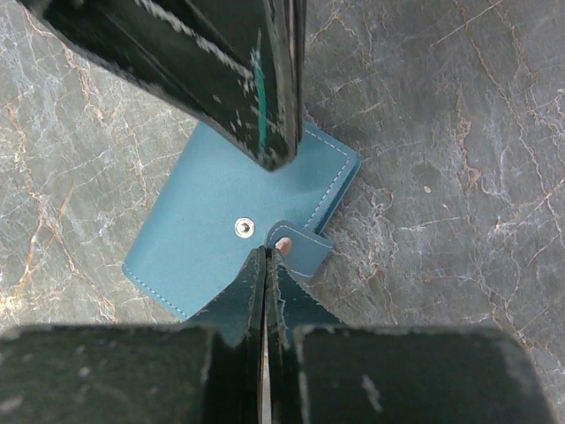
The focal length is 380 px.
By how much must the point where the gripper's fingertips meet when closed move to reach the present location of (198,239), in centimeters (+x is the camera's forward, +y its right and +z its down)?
(2.0, -3.1, -0.5)

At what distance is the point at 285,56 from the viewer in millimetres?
97

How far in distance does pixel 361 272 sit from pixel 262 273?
95 mm

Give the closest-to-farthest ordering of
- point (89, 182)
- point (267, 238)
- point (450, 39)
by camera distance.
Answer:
1. point (267, 238)
2. point (450, 39)
3. point (89, 182)

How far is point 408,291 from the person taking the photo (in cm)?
19.4

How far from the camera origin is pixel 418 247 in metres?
0.19

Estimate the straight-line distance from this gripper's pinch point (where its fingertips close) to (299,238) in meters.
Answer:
0.02

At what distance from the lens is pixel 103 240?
205 mm

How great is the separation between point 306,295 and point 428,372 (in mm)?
66

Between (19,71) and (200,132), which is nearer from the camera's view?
(200,132)

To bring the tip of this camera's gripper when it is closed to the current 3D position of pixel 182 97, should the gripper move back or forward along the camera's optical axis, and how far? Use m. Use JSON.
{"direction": "back", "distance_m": 0.038}

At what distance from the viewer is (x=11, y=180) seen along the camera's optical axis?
0.678 feet

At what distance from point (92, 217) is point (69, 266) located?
31mm

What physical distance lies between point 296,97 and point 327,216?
66mm

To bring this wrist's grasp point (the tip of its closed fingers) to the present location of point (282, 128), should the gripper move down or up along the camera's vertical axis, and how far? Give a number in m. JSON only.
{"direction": "up", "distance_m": 0.043}

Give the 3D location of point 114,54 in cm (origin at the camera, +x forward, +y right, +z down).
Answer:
(10.0, -4.5, -4.2)

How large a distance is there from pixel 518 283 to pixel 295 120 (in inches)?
5.77

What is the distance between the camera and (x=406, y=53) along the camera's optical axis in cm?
18.3

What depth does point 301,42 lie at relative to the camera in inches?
4.37

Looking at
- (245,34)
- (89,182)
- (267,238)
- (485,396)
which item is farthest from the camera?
(89,182)

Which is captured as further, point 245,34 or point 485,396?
point 245,34

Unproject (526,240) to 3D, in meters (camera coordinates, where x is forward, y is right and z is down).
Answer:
(0.187, 0.117, 0.014)

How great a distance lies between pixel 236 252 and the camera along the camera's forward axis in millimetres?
166

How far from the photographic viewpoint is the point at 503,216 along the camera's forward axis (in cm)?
18.6

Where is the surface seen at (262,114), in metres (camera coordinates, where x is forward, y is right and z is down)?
(0.113, -0.006, -0.029)

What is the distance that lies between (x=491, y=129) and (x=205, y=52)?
0.476 feet

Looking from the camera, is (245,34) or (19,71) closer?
(245,34)
